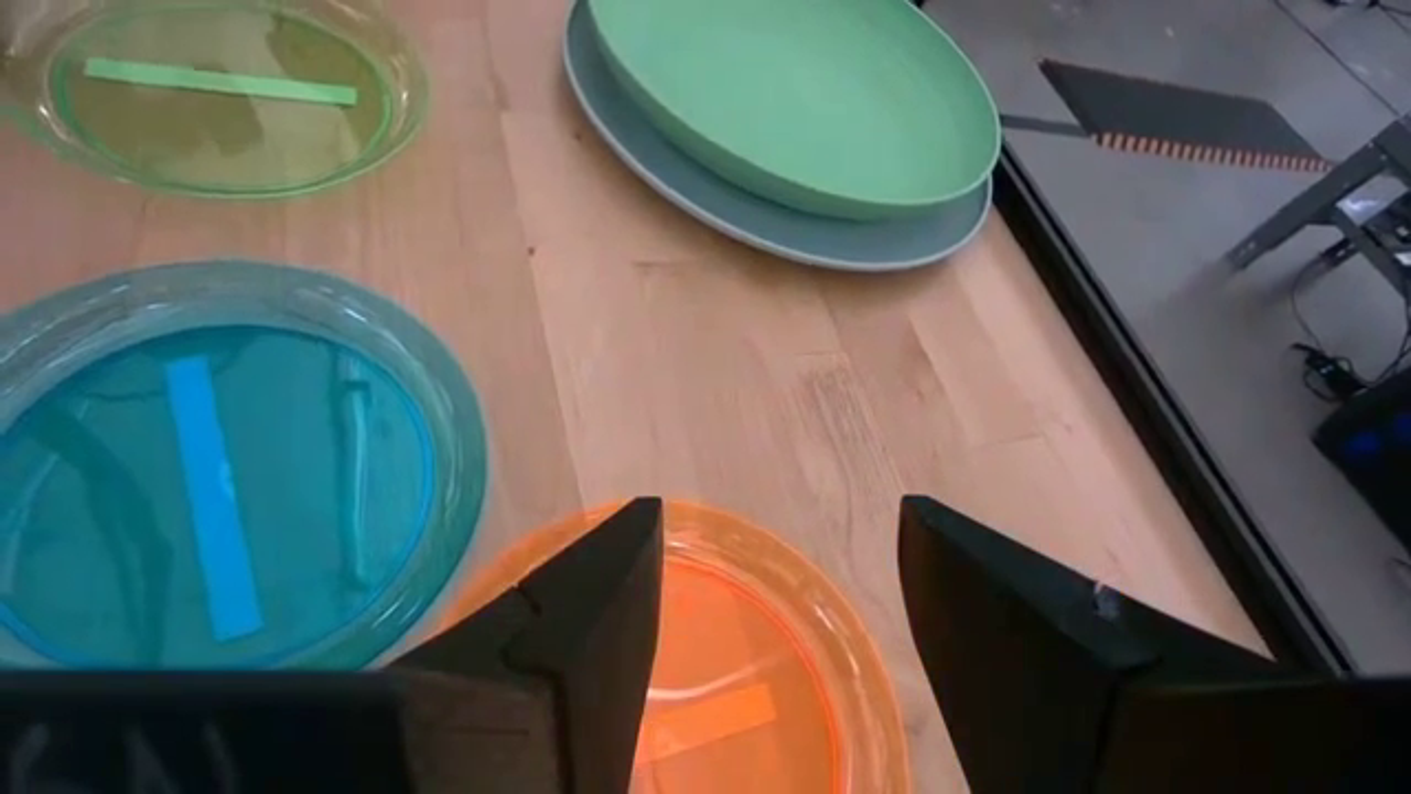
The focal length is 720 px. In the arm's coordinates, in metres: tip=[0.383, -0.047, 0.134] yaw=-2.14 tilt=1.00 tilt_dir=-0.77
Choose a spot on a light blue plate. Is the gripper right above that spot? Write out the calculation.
Light blue plate: at (878, 245)
Where the gripper would land: (606, 715)
Gap right in the picture ≈ 0.117 m
Gap up in the picture ≈ 0.226 m
Picture right, in the arm's axes = (cos(yaw), sin(yaw)) = (cos(-2.14), sin(-2.14)) = (-0.539, -0.842)
Picture up, in the arm's axes = (-sin(yaw), cos(yaw)) = (0.842, -0.539)
Move = gap right × picture right + gap up × picture up = 0.117 × (-0.539, -0.842) + 0.226 × (0.842, -0.539) = (0.127, -0.220) m
Target = tip + move = (0.383, -0.047) + (0.127, -0.220) = (0.510, -0.267) m
Distance to move = √(0.127² + (-0.220)²) = 0.254 m
Lined up (within 0.02 m)? 0.254 ≥ 0.02, so no
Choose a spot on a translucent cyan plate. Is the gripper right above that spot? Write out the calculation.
Translucent cyan plate: at (243, 433)
Where the gripper would land: (606, 715)
Gap right in the picture ≈ -0.127 m
Gap up in the picture ≈ 0.078 m
Picture right, in the arm's axes = (cos(yaw), sin(yaw)) = (cos(-2.14), sin(-2.14)) = (-0.539, -0.842)
Picture up, in the arm's axes = (-sin(yaw), cos(yaw)) = (0.842, -0.539)
Move = gap right × picture right + gap up × picture up = -0.127 × (-0.539, -0.842) + 0.078 × (0.842, -0.539) = (0.134, 0.065) m
Target = tip + move = (0.383, -0.047) + (0.134, 0.065) = (0.517, 0.018) m
Distance to move = √(0.134² + 0.065²) = 0.149 m
Lined up (within 0.02 m)? 0.149 ≥ 0.02, so no
